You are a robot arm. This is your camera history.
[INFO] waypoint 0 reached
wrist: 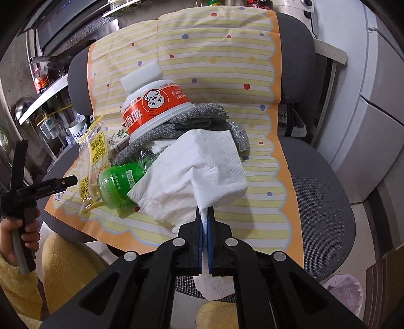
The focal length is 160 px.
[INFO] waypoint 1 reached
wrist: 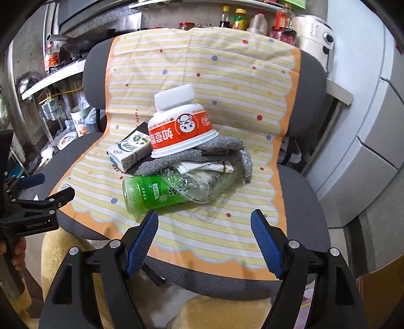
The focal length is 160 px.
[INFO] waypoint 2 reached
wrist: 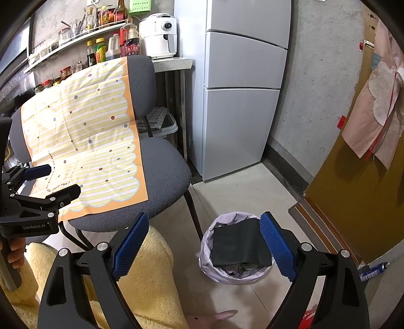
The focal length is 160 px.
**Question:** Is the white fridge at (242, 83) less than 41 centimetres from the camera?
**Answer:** no

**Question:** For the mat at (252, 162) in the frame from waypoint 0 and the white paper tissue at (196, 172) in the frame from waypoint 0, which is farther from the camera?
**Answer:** The farther one is the mat.

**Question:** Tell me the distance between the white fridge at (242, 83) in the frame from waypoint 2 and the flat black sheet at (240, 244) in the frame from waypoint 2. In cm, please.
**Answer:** Roughly 69.0 centimetres.

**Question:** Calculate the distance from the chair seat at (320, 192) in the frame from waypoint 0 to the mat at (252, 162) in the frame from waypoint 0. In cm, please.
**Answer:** It's about 15.4 centimetres.

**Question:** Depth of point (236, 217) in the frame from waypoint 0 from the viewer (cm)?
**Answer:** That's 22.5 centimetres.

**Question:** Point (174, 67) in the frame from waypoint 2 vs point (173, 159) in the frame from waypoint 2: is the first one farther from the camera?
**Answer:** yes

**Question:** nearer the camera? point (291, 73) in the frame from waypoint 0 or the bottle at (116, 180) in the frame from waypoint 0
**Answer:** Closer: the bottle at (116, 180) in the frame from waypoint 0

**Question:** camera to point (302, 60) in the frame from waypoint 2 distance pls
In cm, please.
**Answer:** Roughly 59.5 centimetres from the viewpoint.

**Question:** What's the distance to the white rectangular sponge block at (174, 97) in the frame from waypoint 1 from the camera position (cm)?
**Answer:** 24.4 centimetres, roughly.

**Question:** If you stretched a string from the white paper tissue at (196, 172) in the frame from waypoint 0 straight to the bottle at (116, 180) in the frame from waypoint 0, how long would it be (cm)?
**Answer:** About 14.0 centimetres apart.

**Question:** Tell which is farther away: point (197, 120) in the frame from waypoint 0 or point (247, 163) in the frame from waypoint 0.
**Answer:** That would be point (247, 163) in the frame from waypoint 0.

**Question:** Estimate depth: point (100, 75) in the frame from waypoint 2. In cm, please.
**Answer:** 41.2 centimetres or so.

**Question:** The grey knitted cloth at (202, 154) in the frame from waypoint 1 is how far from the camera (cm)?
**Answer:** Its depth is about 26.3 centimetres.

